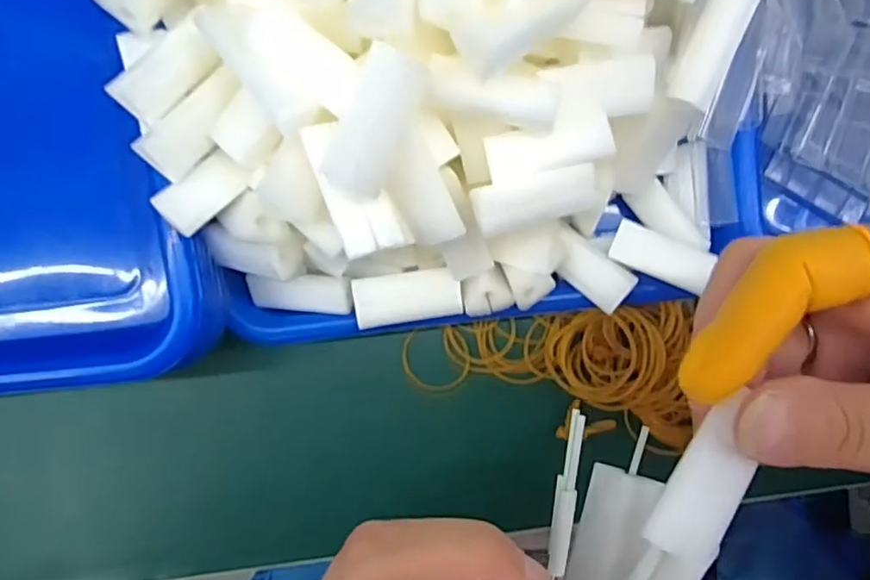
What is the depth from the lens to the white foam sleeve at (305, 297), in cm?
27.6
